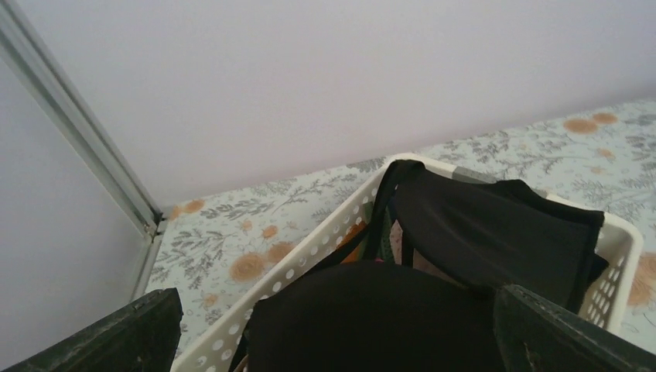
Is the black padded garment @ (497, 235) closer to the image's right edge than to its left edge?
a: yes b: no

a

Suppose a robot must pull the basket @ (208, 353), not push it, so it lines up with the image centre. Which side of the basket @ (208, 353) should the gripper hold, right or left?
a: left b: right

b

